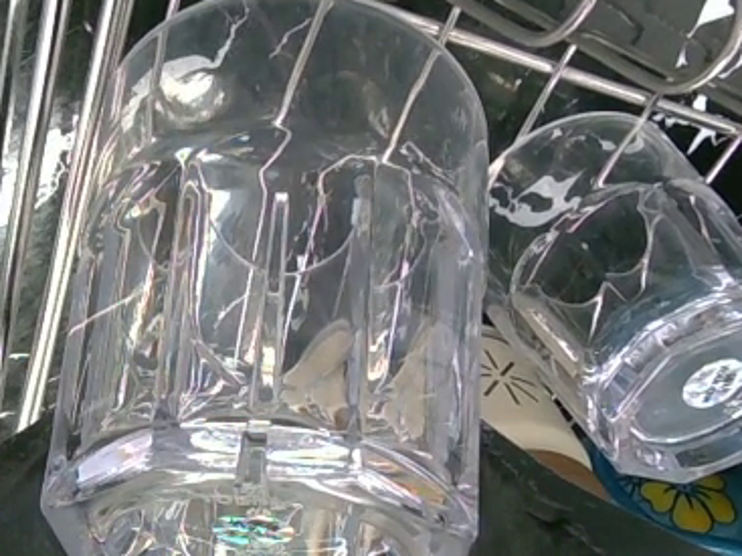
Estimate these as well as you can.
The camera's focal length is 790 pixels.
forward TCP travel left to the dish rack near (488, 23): 106mm
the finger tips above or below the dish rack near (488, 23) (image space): Below
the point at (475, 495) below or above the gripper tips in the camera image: Below
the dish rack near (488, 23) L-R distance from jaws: Right by 54mm
